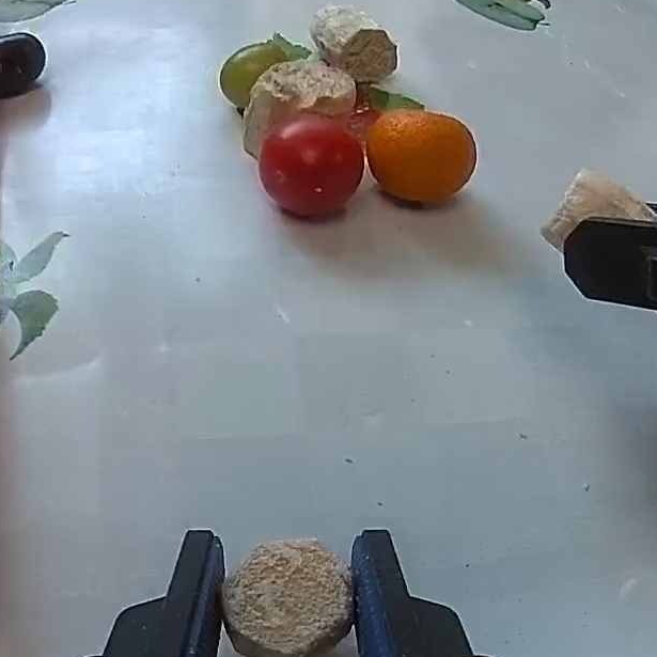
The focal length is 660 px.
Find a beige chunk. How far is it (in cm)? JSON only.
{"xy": [291, 593], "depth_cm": 11.0}
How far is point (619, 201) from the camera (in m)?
0.14
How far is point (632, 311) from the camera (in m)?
0.20
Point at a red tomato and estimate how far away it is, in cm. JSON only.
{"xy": [308, 159], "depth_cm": 18.6}
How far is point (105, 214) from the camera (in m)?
0.20
